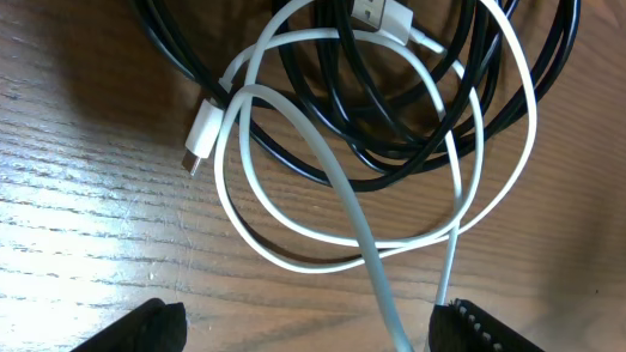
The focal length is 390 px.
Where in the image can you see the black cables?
(545,59)

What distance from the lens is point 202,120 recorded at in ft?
0.39

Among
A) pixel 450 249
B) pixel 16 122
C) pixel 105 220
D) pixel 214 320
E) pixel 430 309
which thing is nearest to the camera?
pixel 16 122

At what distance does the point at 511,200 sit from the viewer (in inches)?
8.53

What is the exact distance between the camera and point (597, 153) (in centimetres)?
23.4

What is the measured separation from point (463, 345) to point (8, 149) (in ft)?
0.43

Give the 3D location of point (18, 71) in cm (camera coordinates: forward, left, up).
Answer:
(10.4, 7.9, 2.8)

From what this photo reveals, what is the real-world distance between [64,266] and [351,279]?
0.393 feet

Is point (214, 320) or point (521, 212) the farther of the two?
point (521, 212)

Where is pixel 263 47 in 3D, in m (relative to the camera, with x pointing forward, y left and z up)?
(0.112, 0.014, 0.037)

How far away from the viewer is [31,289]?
0.13m

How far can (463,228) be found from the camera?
0.644ft

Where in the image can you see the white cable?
[354, 210]

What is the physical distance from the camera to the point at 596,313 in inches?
12.91

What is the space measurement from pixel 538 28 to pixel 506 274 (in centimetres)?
14.8

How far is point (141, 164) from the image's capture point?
4.97 inches

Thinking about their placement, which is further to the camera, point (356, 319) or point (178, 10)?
point (356, 319)

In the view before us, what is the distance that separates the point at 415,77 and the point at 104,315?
151mm

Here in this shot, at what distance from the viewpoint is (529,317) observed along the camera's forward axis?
28.0 cm
